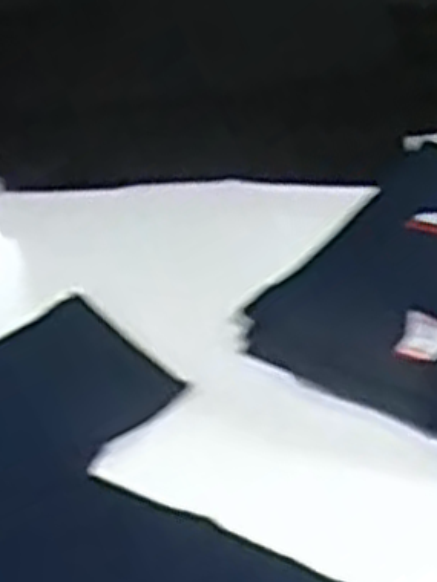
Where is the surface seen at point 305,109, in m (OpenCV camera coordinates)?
(0.099, -0.205, 1.259)

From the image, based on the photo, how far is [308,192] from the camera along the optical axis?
1.169 metres

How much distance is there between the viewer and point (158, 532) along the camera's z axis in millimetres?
829

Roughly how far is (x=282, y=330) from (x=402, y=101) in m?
0.433

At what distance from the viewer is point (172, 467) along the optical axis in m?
0.865

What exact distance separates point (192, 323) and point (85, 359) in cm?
31.2

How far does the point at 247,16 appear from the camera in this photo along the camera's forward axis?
1245mm

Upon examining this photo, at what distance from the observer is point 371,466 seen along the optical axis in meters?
0.849

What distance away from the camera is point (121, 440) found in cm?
89.0

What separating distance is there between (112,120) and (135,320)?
0.226 meters

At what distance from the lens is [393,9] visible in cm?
122.5

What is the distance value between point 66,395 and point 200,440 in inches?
4.63

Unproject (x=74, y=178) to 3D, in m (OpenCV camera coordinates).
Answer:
(-0.165, -0.130, 1.292)

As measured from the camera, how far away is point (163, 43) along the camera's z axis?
48.84 inches

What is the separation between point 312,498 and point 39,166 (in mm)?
579

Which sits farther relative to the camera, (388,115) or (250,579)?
(388,115)

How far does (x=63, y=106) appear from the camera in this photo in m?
1.251

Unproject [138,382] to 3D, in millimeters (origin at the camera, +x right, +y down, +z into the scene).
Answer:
(-65, 74, 931)

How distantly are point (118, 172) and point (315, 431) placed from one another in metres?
0.511

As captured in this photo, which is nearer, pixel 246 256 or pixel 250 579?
pixel 250 579
